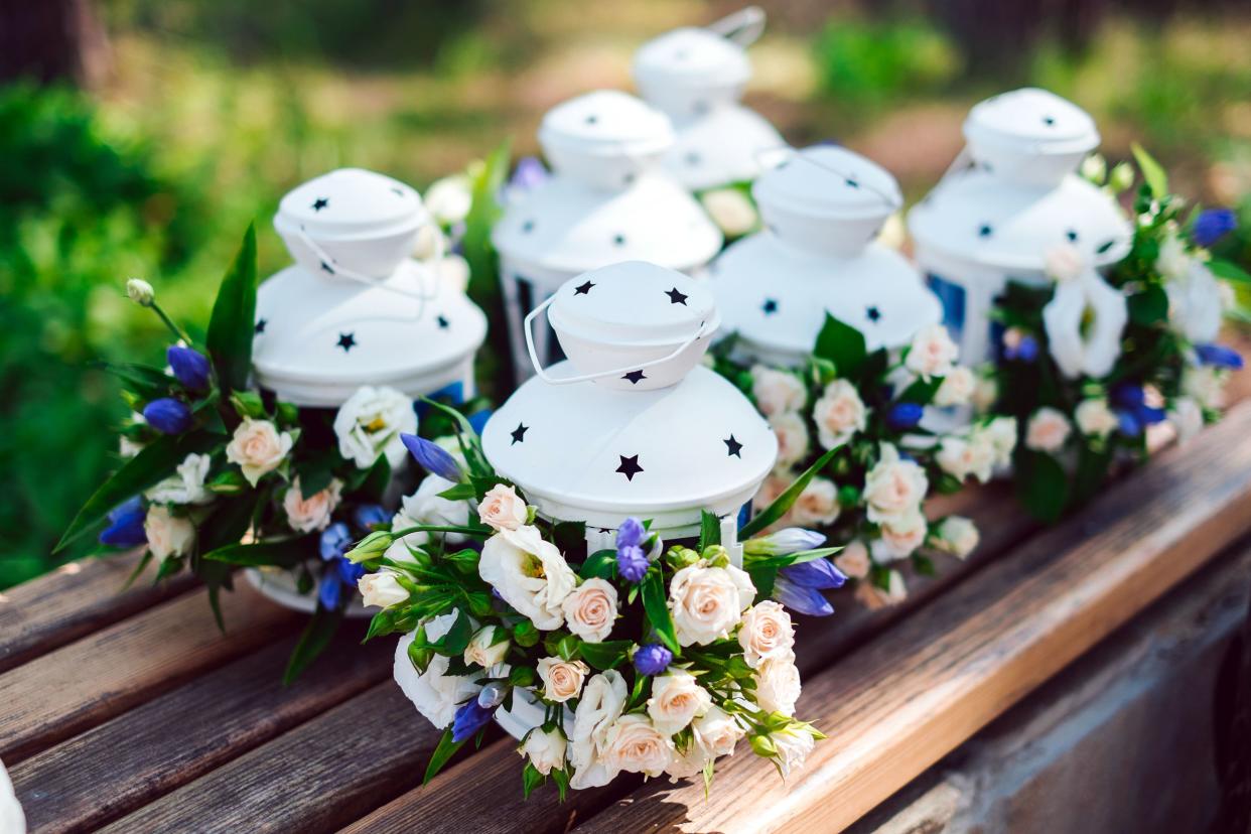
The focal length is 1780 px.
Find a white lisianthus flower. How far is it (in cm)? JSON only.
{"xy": [595, 729], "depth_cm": 78.3}
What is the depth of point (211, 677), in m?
0.93
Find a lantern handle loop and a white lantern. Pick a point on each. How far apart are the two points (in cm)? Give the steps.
Lantern handle loop: pixel (598, 373), depth ≈ 80.8 cm
White lantern: pixel (634, 412), depth ≈ 81.6 cm
Difference across the image ≈ 2.4 cm
Depth difference = 81.6 - 80.8 = 0.8 cm
Straight-line distance = sqrt(difference across the image^2 + depth difference^2) = sqrt(2.4^2 + 0.8^2) = 2.5 cm
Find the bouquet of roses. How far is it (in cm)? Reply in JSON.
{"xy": [592, 635], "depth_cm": 78.0}
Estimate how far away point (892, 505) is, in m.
0.92
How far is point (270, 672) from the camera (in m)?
0.94
